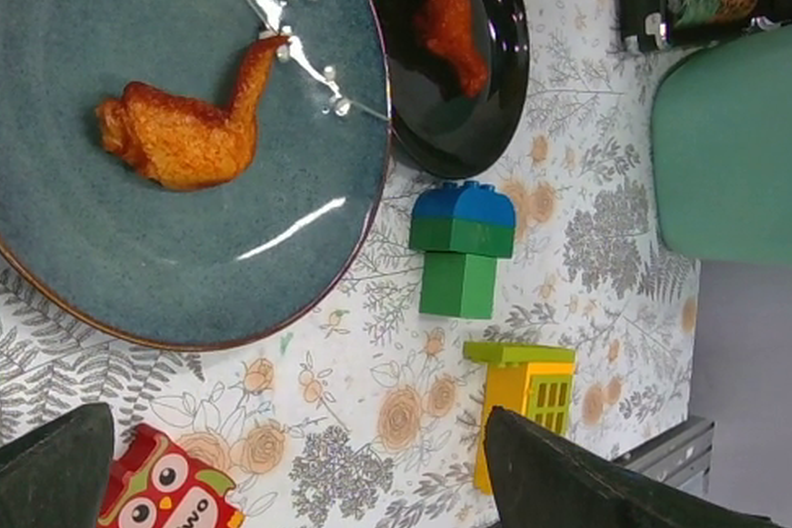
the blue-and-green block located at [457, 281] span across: 42mm.
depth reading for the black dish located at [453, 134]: 387mm.
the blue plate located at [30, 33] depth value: 228mm.
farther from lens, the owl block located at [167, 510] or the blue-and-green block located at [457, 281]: The blue-and-green block.
